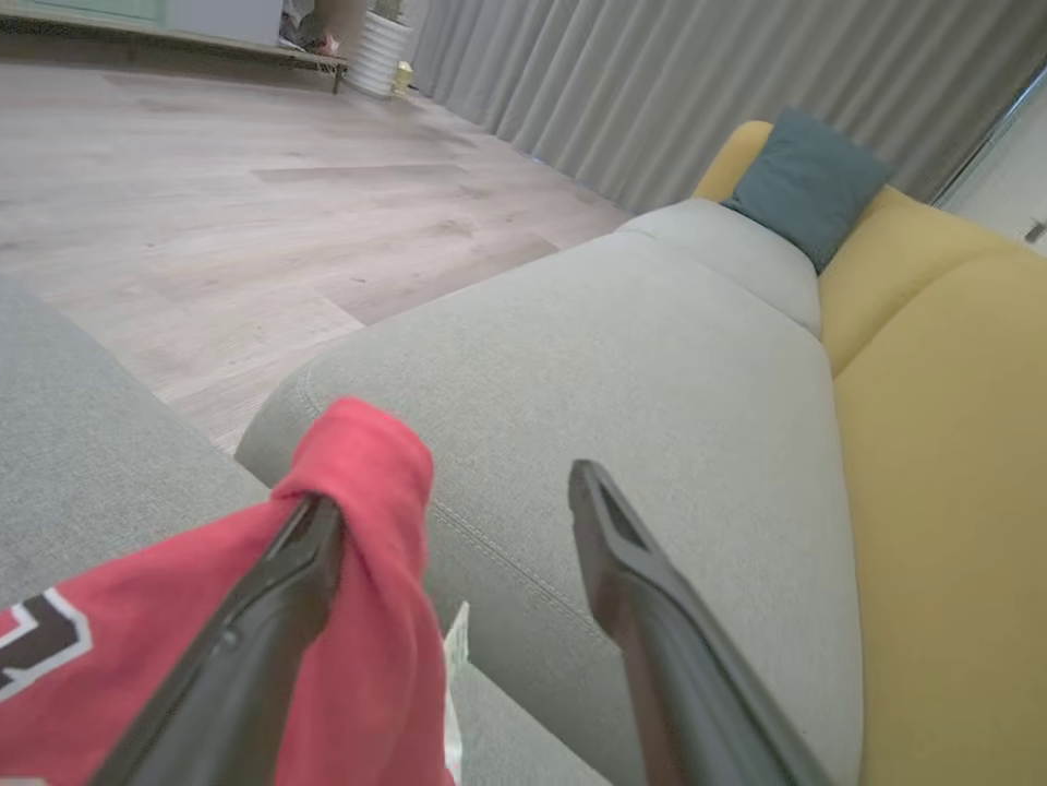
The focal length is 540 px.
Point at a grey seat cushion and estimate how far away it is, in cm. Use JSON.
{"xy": [606, 356], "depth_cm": 61.8}
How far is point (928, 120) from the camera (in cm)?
240.5
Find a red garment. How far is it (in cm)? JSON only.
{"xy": [20, 700], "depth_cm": 10.0}
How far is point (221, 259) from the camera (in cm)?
118.2
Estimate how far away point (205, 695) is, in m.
0.061
